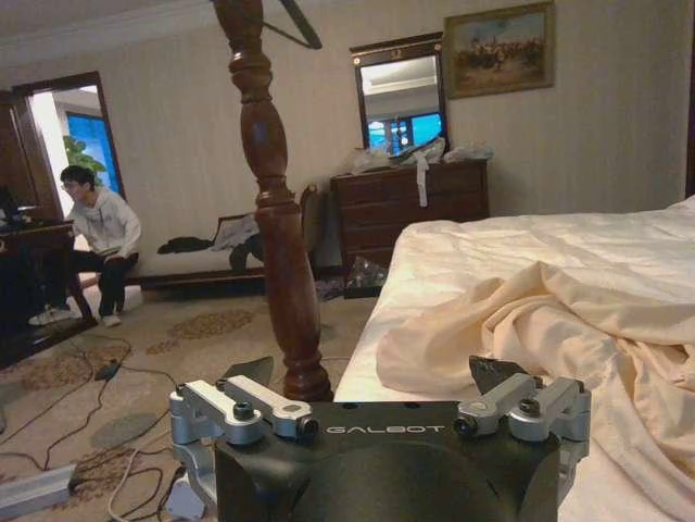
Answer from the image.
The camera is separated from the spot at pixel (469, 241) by 1.37 m.
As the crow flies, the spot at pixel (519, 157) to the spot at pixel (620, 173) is 0.82 m.
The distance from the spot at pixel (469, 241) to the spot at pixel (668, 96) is 3.10 m.
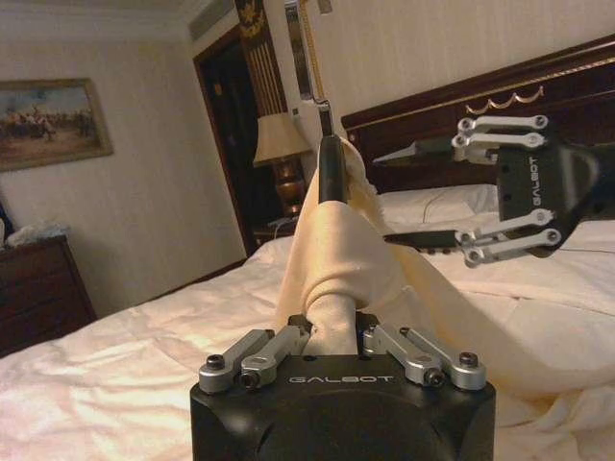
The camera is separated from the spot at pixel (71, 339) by 1.30 m.
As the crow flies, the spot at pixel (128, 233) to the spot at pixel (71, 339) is 2.19 m.
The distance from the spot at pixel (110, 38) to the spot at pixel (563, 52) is 3.32 m.
